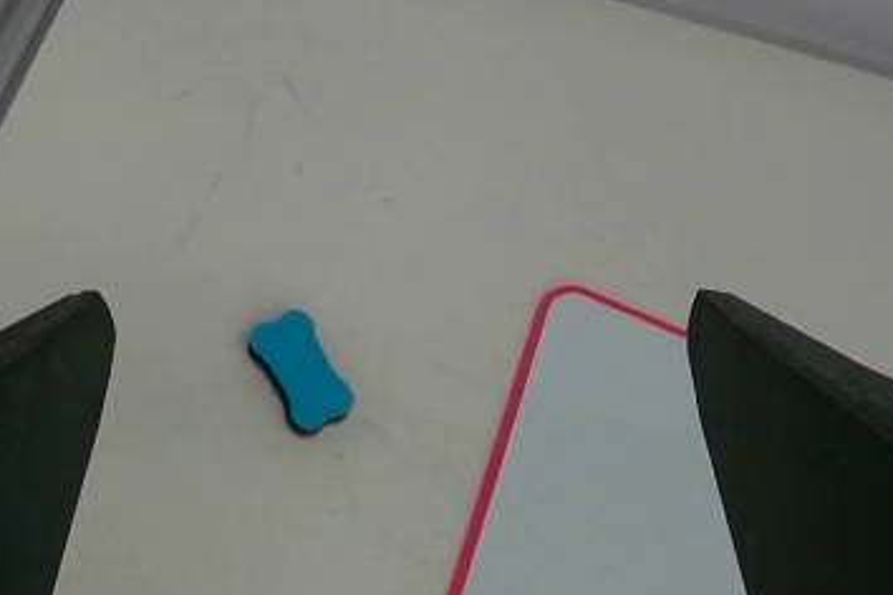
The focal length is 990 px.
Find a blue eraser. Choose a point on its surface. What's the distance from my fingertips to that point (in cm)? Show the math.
Where the fingertips would meet: pixel (398, 311), depth ≈ 14.9 cm
Blue eraser: pixel (316, 397), depth ≈ 58.5 cm
Ahead = object depth − fingertip depth = 58.5 − 14.9 = 43.6 cm
Right of the fingertips ≈ -5.3 cm
Down from the fingertips ≈ 10.1 cm
Total distance = √(ahead² + right² + down²) = √(43.6² + (-5.3)² + 10.1²) = 45.1 cm
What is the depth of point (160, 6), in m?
0.739
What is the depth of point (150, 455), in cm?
55.3
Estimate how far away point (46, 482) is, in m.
0.124
